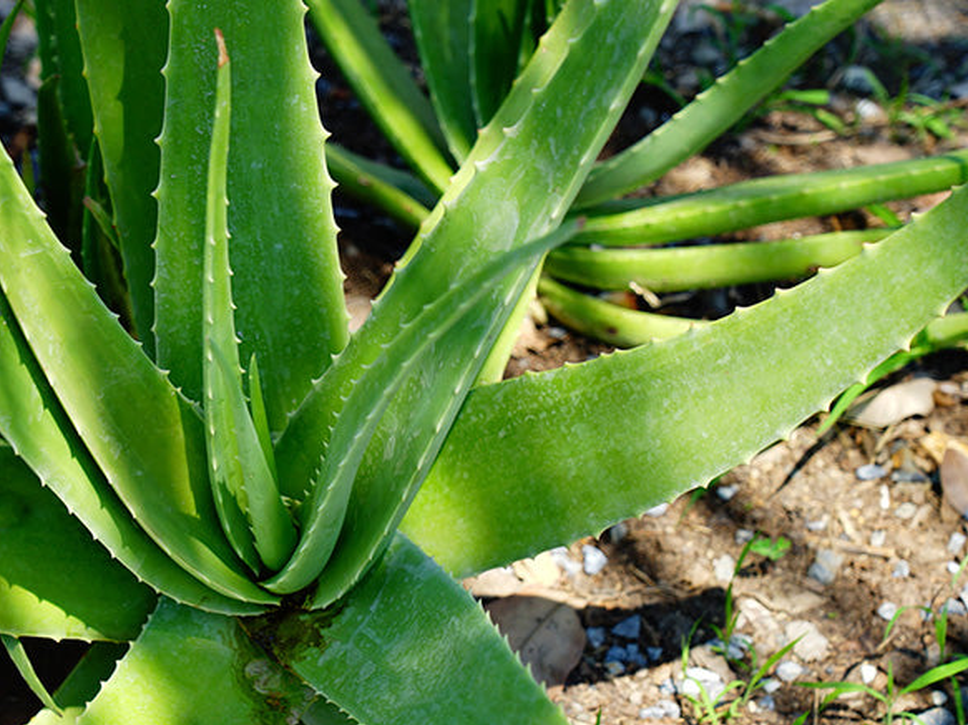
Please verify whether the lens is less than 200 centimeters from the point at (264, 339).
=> Yes
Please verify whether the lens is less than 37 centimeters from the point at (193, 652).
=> No
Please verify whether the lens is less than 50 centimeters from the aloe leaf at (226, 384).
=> No
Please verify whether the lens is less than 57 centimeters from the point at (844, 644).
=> No
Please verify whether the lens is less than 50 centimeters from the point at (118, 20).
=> No
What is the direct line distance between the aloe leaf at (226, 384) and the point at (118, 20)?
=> Approx. 257 millimeters
